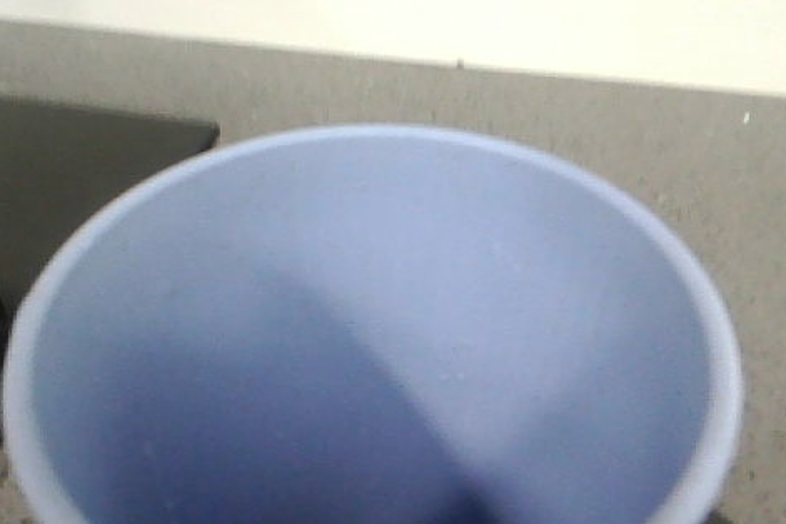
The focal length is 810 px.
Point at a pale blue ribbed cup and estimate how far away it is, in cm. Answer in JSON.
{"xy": [372, 401], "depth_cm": 13.9}
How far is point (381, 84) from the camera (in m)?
0.431
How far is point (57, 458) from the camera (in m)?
0.079
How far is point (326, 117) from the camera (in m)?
0.404
